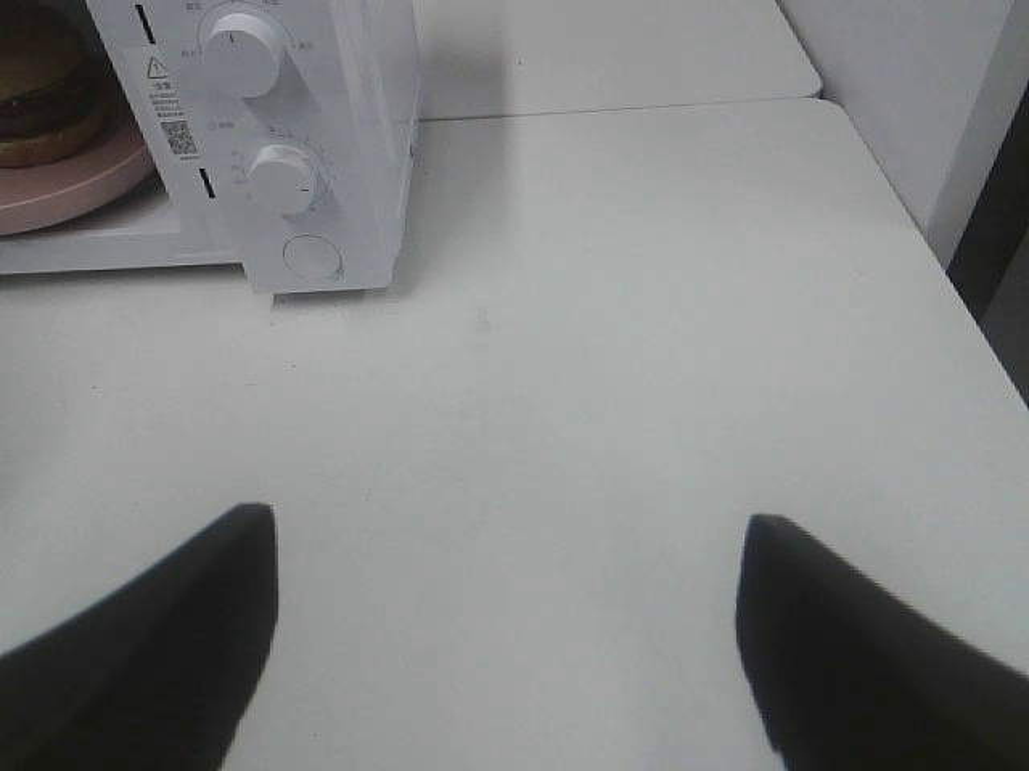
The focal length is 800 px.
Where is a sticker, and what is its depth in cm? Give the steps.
Position in the image: (145, 60)
Edge pixels: (139, 47), (184, 160)
Size in pixels = √((184 - 139)² + (160 - 47)²) = 122 px
Physical size ≈ 6.3 cm
Depth = focal length × physical size / size in pixels = 800 × 6.3 / 122 = 41.3 cm
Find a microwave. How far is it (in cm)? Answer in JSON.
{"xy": [269, 111], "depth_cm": 42.9}
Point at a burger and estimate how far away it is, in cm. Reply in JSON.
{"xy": [52, 84], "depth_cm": 54.1}
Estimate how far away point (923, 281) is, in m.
0.521
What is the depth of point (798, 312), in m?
0.508
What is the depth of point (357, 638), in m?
0.375
